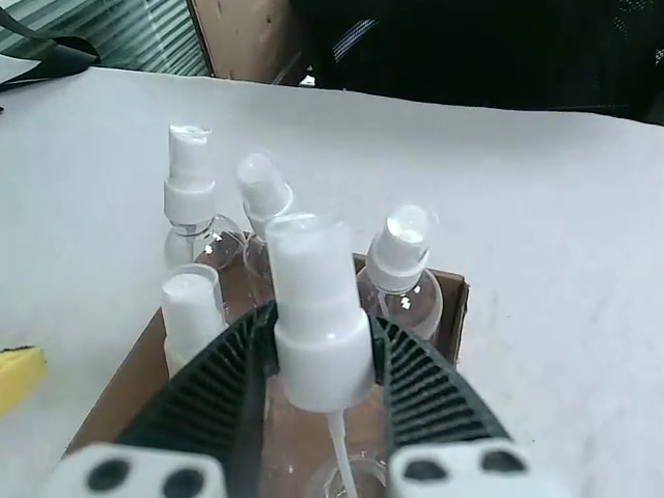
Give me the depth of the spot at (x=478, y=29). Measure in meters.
Approximately 0.504 m.
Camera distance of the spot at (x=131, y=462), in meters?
I'd say 0.073 m.
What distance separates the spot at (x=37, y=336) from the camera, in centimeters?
Somewhere near 32.6 cm.
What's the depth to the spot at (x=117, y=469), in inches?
The camera is 2.9 in from the spot at (x=117, y=469).
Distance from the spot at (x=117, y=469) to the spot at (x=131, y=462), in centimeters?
Roughly 0.2 cm in a straight line.
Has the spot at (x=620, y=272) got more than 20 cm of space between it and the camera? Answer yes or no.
yes
